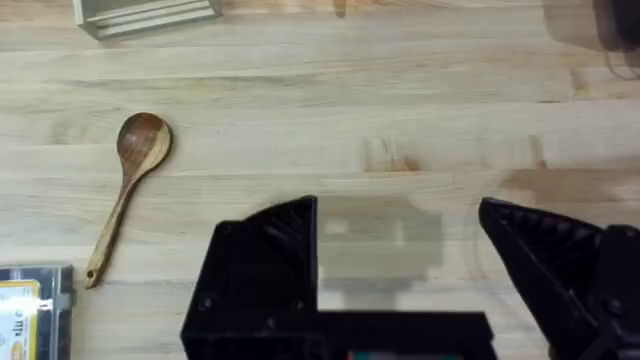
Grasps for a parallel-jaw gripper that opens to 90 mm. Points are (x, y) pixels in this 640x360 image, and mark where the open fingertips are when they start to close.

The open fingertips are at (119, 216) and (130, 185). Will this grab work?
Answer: No

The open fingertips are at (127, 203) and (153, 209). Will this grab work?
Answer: No

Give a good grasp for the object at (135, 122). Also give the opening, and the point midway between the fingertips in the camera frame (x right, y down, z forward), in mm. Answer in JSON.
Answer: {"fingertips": [[112, 197], [137, 202]], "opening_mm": 36, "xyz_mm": [-258, 22, 489]}

